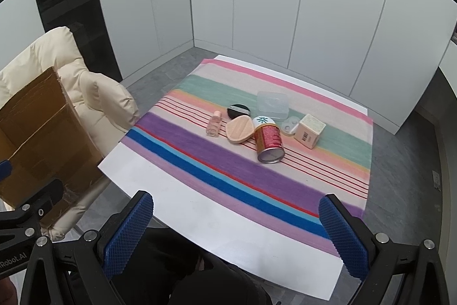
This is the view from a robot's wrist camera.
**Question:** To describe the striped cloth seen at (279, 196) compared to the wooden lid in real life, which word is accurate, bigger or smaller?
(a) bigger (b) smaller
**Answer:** a

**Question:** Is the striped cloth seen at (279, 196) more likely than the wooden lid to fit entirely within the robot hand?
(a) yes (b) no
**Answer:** b

